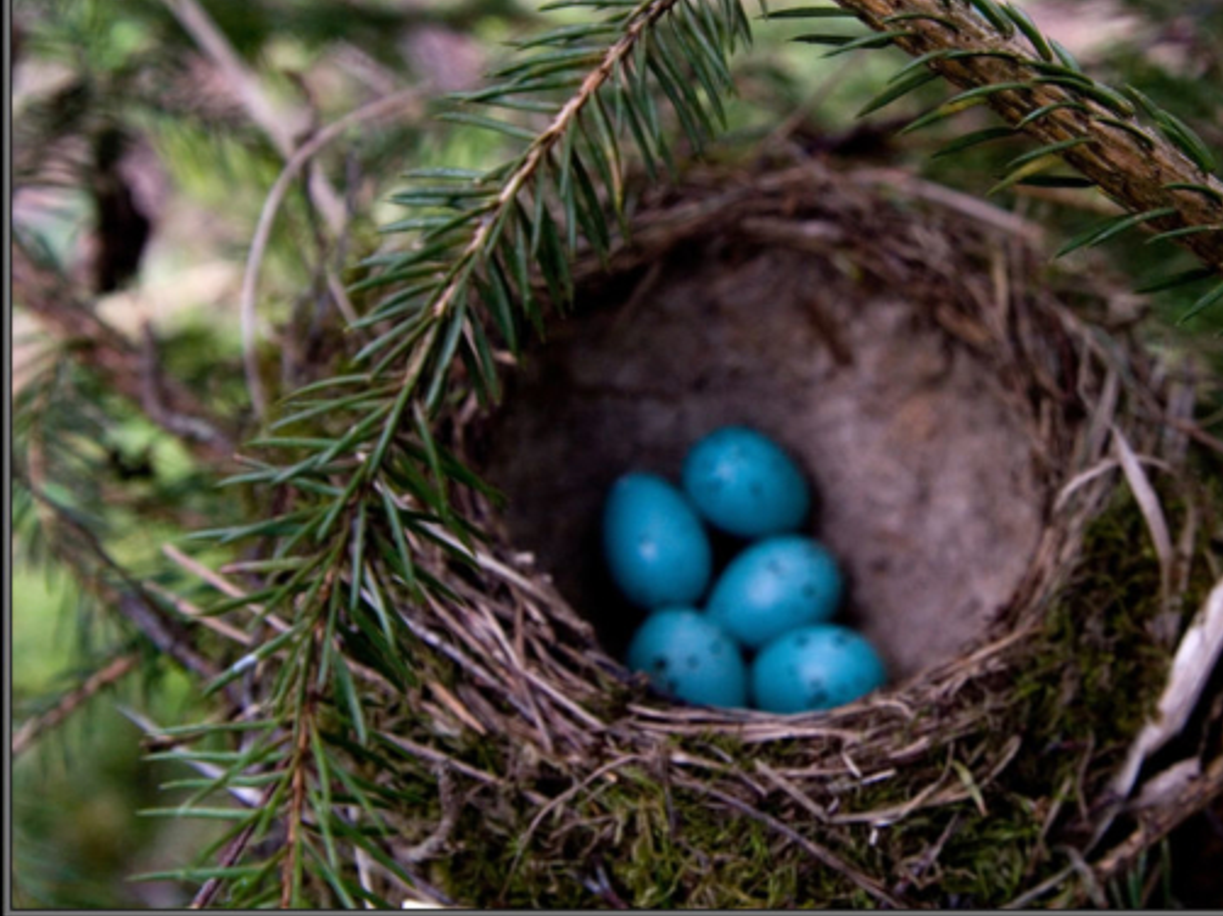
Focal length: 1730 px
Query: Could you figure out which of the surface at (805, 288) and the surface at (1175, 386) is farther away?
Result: surface at (805, 288)
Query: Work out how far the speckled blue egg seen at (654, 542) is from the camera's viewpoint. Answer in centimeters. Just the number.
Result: 33.8
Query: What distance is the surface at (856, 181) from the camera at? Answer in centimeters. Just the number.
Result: 33.1
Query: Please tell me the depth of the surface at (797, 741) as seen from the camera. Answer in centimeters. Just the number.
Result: 26.0
